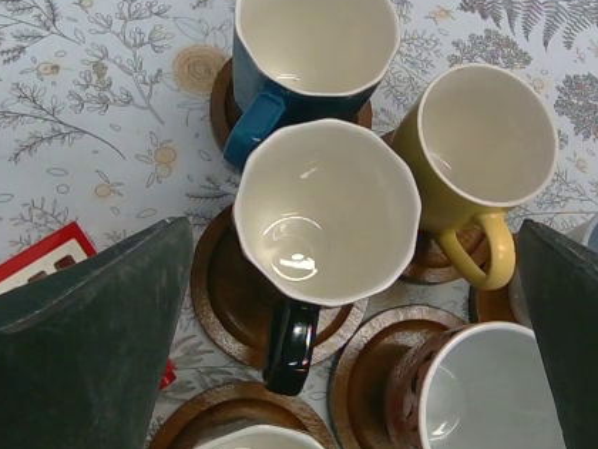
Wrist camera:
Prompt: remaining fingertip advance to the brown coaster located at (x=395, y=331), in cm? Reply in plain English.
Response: Approx. 6.1 centimeters.

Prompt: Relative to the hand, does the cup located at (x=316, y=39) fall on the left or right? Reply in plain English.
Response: Confirmed: left.

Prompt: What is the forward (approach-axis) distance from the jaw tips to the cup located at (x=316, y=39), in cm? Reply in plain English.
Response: That'd be 17.1 centimeters.

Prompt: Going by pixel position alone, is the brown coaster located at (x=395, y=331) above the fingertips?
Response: No.

